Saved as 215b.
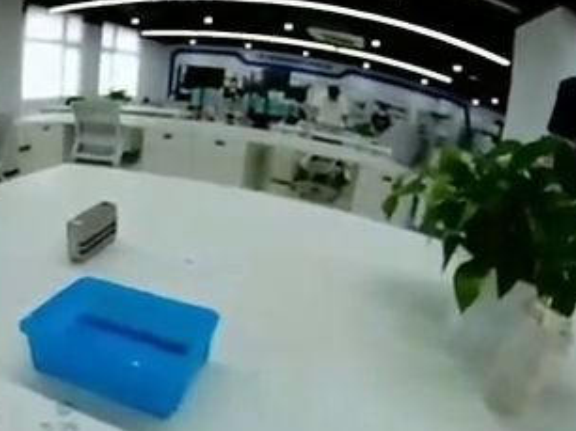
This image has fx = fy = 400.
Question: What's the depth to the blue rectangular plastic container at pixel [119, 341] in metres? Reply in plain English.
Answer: The depth is 0.38m.

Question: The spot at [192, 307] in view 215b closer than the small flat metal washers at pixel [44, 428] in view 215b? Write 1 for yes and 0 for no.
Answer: 0

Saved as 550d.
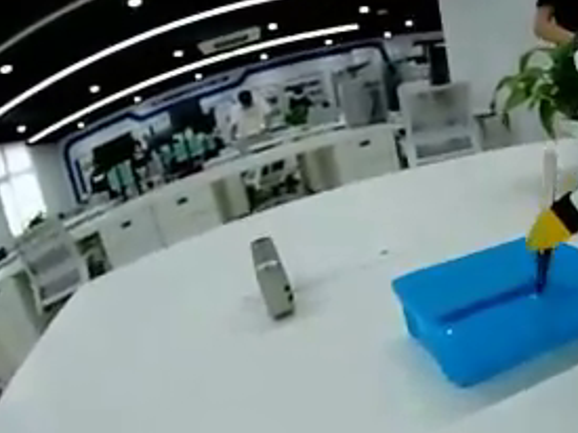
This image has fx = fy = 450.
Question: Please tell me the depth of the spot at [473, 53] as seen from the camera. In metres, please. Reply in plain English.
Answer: Around 3.16m.

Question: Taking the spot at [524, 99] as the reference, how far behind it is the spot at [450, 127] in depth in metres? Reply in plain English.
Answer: It's 2.07m deeper.

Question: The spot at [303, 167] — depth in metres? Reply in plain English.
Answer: I'd estimate 4.73m.

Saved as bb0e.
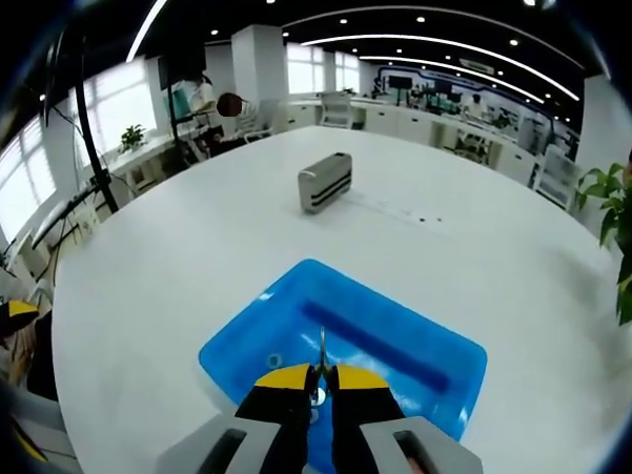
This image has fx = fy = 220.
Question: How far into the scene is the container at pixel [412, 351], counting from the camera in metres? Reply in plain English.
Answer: Around 0.15m.

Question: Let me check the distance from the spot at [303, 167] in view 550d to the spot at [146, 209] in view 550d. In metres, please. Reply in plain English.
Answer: The distance is about 2.37m.

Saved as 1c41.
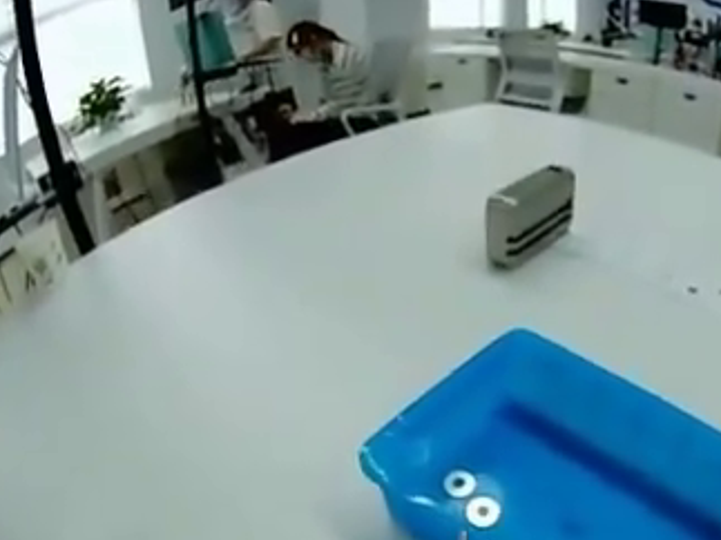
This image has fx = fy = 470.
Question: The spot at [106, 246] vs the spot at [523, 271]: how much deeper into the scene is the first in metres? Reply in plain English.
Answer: It's 0.24m farther away.

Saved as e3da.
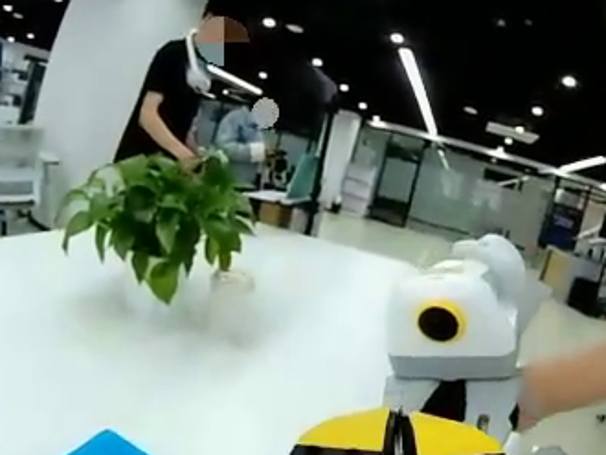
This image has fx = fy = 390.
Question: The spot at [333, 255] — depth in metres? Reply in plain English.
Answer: It's about 1.57m away.

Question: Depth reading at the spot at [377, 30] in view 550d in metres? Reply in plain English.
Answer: It's roughly 5.16m from the lens.

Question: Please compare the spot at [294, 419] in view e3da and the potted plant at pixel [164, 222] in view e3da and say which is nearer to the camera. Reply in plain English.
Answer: Going with the spot at [294, 419] in view e3da.

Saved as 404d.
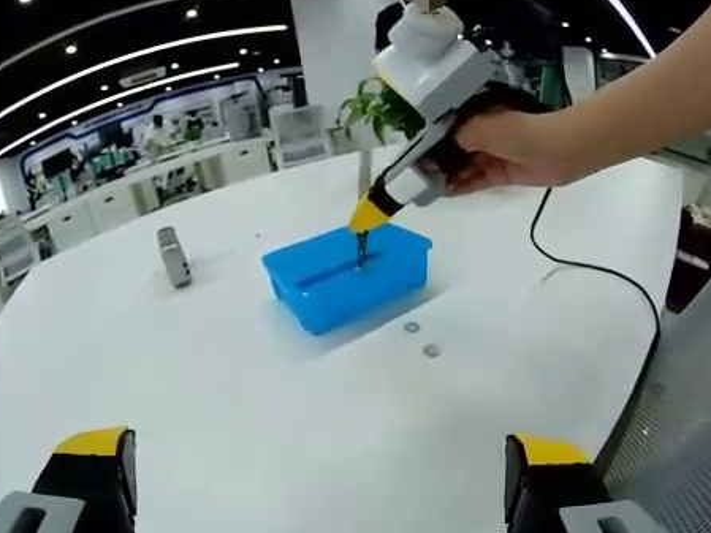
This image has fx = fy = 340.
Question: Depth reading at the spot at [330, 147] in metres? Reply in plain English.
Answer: Estimated at 2.86m.

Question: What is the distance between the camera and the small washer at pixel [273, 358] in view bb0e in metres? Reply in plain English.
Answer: Around 0.16m.

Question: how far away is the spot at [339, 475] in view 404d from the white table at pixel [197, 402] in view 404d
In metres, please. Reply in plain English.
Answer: Around 0.15m.

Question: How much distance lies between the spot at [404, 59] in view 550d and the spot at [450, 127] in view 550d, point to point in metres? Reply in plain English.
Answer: roughly 2.80m

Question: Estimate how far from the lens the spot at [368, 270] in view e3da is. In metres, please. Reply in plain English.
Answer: Maybe 1.45m.

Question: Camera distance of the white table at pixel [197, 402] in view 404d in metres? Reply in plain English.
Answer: The white table at pixel [197, 402] in view 404d sits about 0.26m away.

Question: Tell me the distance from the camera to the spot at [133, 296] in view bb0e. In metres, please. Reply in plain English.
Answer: Depth: 0.22m.

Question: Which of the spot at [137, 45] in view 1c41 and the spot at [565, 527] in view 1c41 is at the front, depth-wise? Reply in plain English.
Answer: The spot at [565, 527] in view 1c41 is closest.

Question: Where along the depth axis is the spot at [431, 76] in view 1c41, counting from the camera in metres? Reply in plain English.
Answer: The camera is 3.28m from the spot at [431, 76] in view 1c41.

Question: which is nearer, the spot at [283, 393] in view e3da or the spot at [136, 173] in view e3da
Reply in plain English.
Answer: The spot at [283, 393] in view e3da, I think.

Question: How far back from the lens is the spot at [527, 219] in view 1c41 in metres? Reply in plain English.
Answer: It's roughly 0.39m from the lens.

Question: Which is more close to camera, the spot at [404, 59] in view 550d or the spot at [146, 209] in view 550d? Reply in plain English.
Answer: The spot at [146, 209] in view 550d is in front.

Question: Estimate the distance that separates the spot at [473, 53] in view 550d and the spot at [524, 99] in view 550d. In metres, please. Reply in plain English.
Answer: My estimate is 2.90m.

